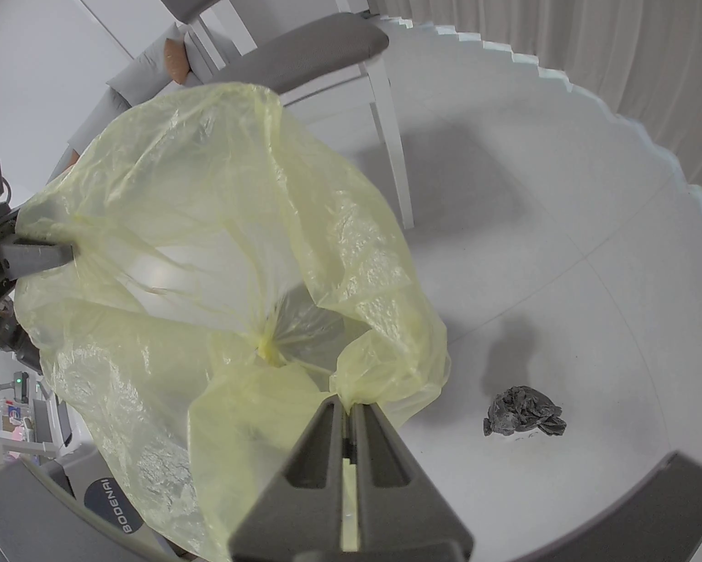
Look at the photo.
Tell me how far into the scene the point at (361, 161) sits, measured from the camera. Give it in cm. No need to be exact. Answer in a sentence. Its depth is about 73 cm.
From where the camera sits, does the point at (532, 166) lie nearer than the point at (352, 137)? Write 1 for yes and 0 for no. 1
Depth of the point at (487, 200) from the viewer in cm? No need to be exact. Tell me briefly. Close to 55 cm.
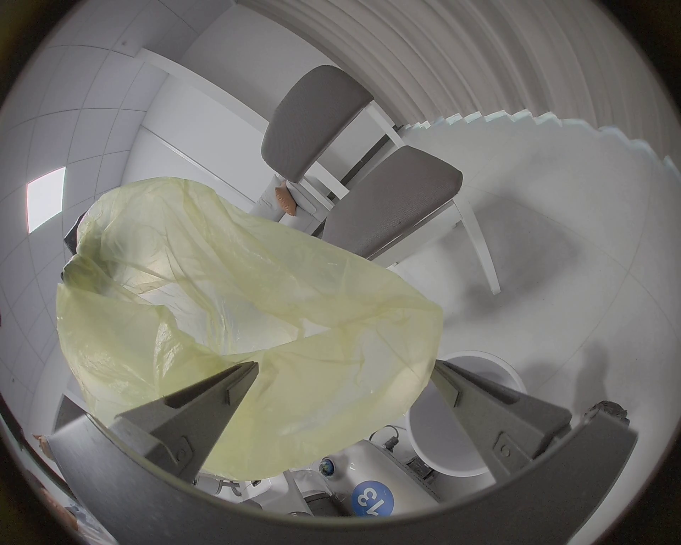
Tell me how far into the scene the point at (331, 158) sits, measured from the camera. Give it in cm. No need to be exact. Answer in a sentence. Its depth is about 211 cm.
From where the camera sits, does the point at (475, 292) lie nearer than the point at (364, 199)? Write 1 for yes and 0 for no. 0
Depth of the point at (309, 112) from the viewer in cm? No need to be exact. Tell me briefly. Close to 44 cm.
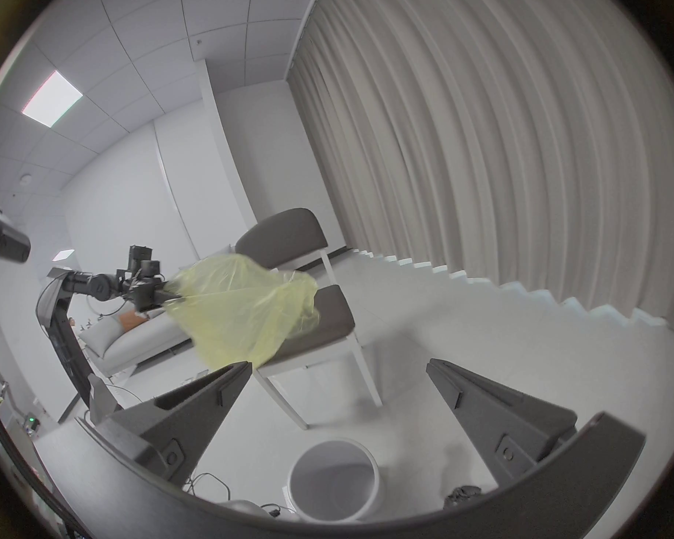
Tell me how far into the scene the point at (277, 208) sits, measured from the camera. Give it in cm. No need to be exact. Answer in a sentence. Its depth is about 249 cm.
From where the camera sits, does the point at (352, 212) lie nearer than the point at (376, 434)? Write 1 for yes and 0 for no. 0
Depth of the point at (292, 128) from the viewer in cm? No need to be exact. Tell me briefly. Close to 236 cm.
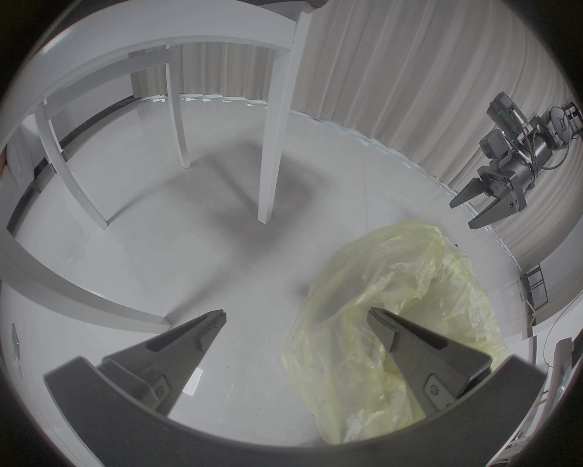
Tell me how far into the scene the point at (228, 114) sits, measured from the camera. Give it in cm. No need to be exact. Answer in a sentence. Its depth is about 80 cm.
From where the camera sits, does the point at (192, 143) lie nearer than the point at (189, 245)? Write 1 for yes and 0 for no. 0
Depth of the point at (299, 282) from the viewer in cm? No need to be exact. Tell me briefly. Close to 34 cm.
